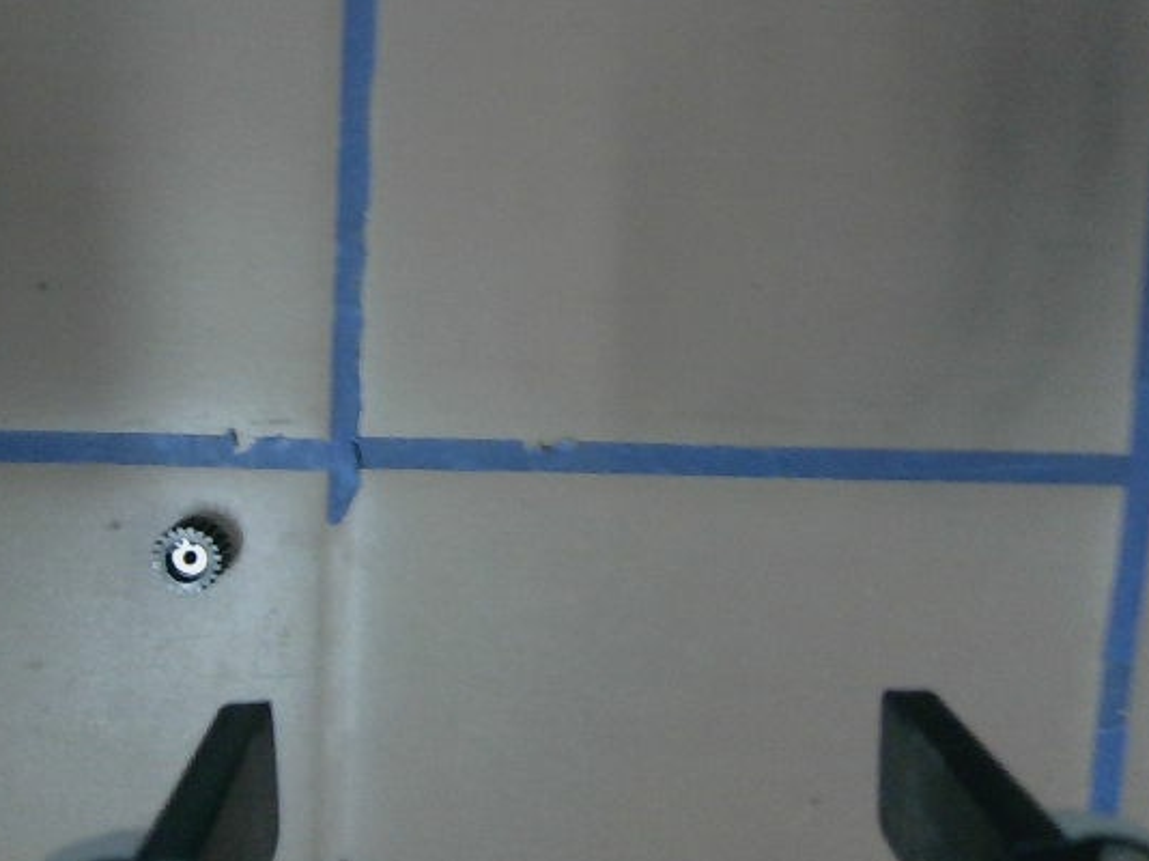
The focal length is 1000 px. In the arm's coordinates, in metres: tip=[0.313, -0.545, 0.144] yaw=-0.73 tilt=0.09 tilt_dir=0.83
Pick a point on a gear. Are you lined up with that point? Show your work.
Gear: pixel (194, 547)
Where the gripper would land: (537, 535)
Error right in the image ≈ -0.106 m
Error up in the image ≈ -0.003 m
Image right, in the arm's axes = (cos(yaw), sin(yaw)) = (cos(-0.73), sin(-0.73)) = (0.745, -0.667)
Image up, in the arm's axes = (-sin(yaw), cos(yaw)) = (0.667, 0.745)
Move = error right * image right + error up * image up = -0.106 * (0.745, -0.667) + (-0.003) * (0.667, 0.745) = (-0.081, 0.068) m
New position = tip + move = (0.313, -0.545) + (-0.081, 0.068) = (0.232, -0.477) m
Length of the move = sqrt((-0.081)^2 + 0.068^2) = 0.106 m
Lined up (within 0.02 m)? 0.106 >= 0.02, so no
